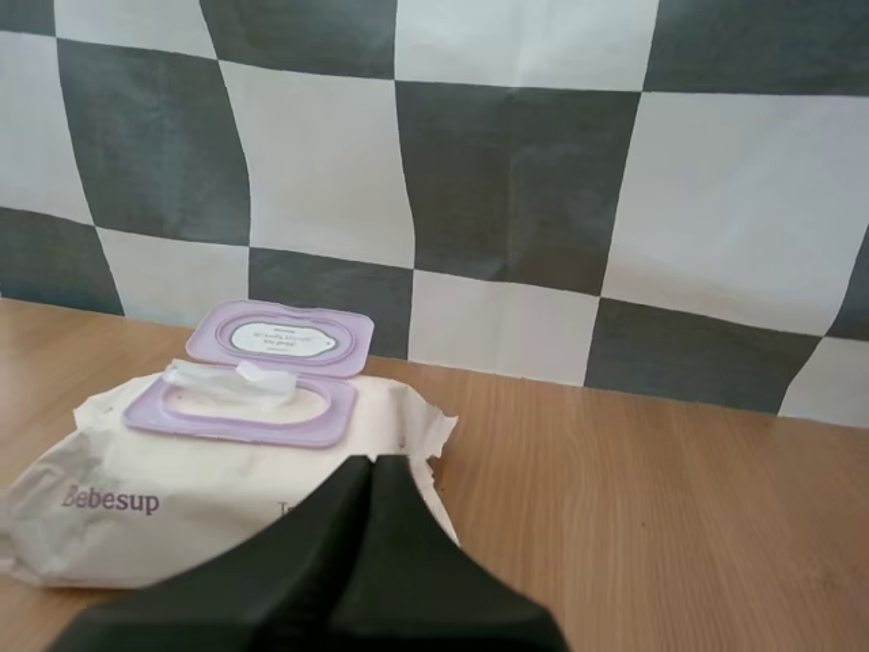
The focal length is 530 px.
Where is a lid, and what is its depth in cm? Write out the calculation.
Position in the image: (303, 340)
Endpoints: (198, 326), (368, 348)
Span in the image = sqrt((368 - 198)^2 + (348 - 326)^2) = 171 px
Real span ≈ 11.0 cm
Distance from the camera = focal length * real span / span in the image = 530 * 11.0 / 171 = 34.1 cm
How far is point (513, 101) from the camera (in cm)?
34.4
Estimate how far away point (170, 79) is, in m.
0.427
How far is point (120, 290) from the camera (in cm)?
52.8
